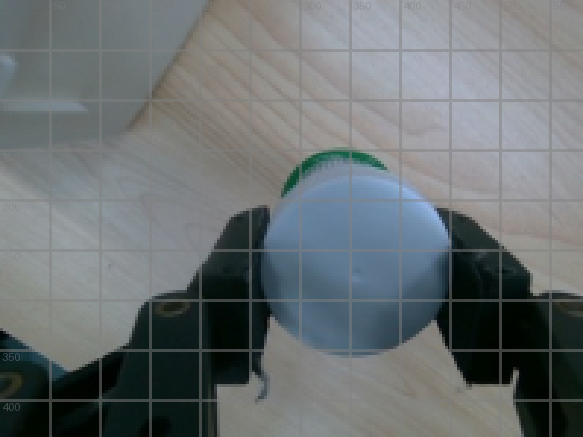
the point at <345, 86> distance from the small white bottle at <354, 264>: 14.1 cm
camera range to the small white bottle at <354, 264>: 8.2 cm
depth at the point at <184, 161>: 21.7 cm
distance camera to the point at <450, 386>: 23.9 cm
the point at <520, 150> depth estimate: 20.0 cm
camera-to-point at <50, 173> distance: 22.5 cm
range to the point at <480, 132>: 20.0 cm
